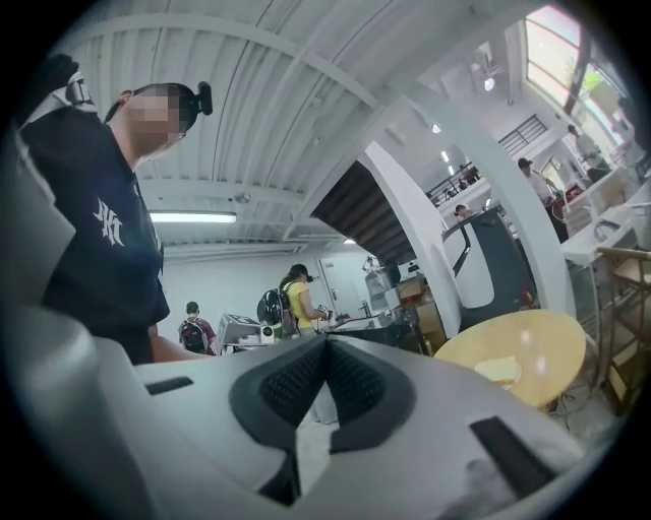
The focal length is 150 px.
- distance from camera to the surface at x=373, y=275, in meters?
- 2.631 m.
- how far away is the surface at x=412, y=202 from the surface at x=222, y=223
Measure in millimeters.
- 2889 mm.
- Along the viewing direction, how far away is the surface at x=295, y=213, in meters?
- 2.555 m.
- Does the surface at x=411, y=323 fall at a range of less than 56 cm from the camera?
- No.
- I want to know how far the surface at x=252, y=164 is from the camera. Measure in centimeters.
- 153.2 cm.
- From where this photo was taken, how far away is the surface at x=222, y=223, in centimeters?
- 225.6 cm.
